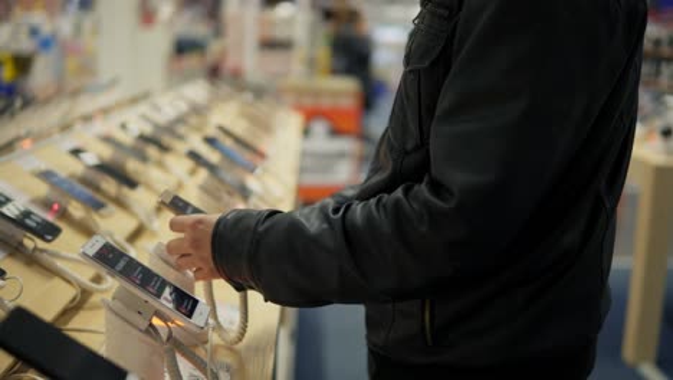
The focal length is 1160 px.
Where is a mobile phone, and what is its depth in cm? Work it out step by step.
Position in the image: (147, 284)
Opposite edges: (85, 243), (206, 323)
Size in pixels = sqrt((206 - 85)^2 + (323 - 243)^2) = 145 px
Actual size ≈ 13.5 cm
Depth = focal length * actual size / size in pixels = 1160 * 13.5 / 145 = 108.0 cm
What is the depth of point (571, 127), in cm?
99.4
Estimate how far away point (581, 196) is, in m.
1.058
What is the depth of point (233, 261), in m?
1.076
